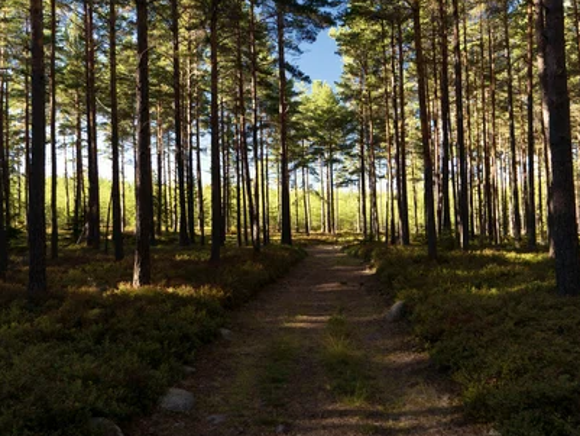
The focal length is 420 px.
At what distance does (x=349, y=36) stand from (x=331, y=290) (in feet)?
46.7

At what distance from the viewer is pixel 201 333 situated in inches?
325

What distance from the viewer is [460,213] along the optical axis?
18527 millimetres

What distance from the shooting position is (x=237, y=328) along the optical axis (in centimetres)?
961

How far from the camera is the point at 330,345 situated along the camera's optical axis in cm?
811

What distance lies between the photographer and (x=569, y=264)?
27.9 feet

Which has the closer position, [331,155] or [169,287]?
[169,287]

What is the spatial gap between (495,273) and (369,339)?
4830 mm

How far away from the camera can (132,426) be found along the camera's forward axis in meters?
5.30

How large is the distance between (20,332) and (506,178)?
170ft

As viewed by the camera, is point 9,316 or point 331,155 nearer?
point 9,316

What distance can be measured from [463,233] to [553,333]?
11753 millimetres

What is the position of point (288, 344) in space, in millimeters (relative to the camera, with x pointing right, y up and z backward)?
(-21, -2459, -8502)

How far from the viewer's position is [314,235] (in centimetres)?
4636

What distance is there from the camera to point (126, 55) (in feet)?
77.4

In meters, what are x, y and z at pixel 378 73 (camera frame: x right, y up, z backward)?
(5.66, 9.28, -26.36)

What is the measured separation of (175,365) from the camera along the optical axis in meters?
6.83

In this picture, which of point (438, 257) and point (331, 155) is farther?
point (331, 155)

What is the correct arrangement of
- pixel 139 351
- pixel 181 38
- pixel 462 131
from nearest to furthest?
pixel 139 351
pixel 462 131
pixel 181 38

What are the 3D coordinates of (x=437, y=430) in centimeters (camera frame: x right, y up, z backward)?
(176, -251, -517)

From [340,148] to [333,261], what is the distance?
2038 centimetres

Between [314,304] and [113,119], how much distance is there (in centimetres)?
1073

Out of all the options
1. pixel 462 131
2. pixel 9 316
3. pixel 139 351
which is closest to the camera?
pixel 139 351
